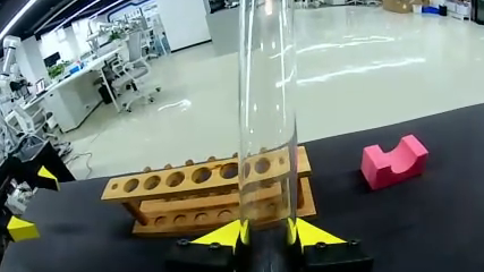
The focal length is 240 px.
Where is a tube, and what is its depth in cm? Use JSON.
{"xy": [269, 136], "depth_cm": 9.3}
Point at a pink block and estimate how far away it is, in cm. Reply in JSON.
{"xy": [384, 170], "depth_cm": 25.6}
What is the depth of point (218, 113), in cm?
216.4
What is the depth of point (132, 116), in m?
2.502
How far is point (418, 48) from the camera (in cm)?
285.3
